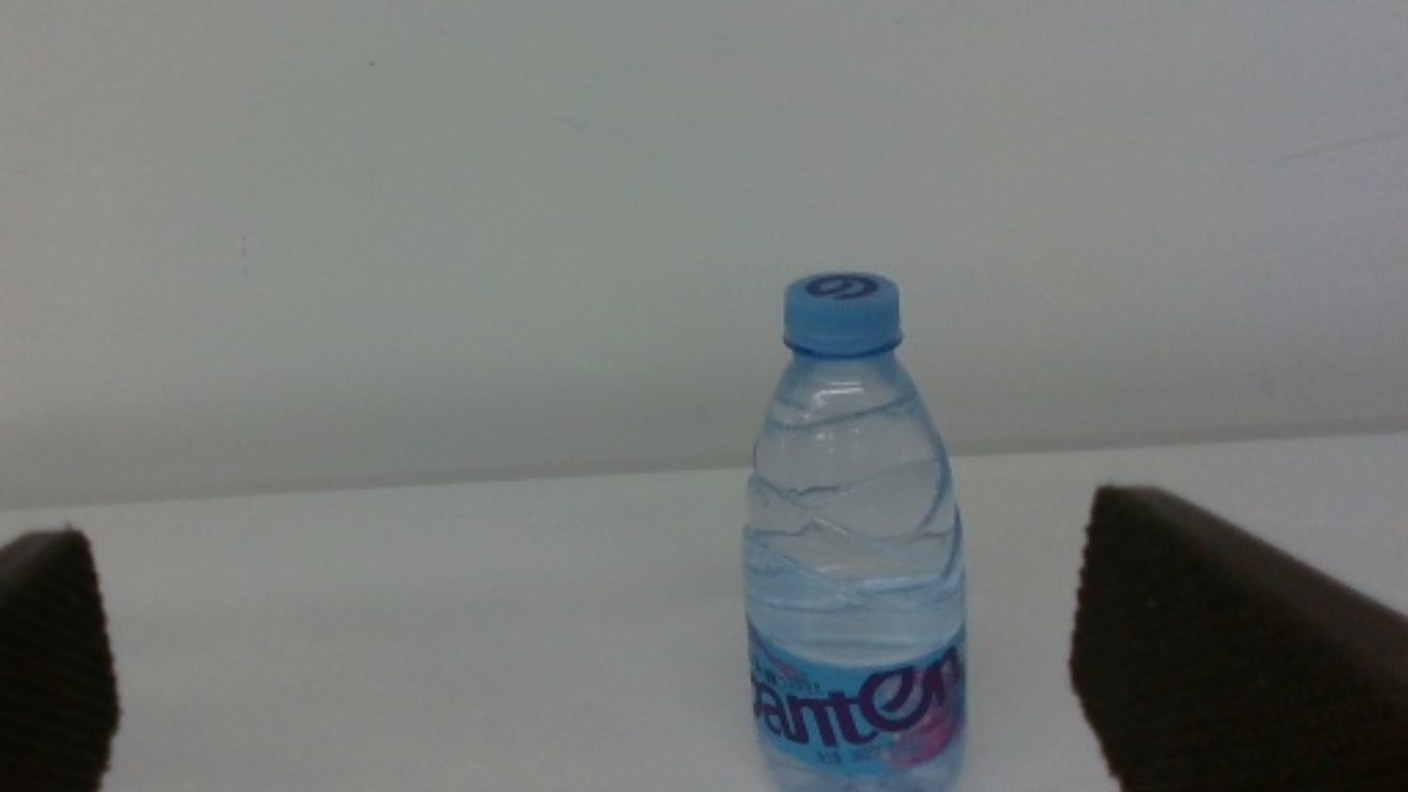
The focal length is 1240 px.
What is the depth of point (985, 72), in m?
0.58
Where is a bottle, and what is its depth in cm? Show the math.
Location: (853, 518)
Opposite edges: (746, 532), (961, 532)
Size in pixels = 961 - 746 = 215 px
Real size: about 5.9 cm
Depth = focal length * real size / size in pixels = 1240 * 5.9 / 215 = 34.0 cm
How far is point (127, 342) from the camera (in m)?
0.65
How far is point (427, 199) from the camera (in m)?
0.62
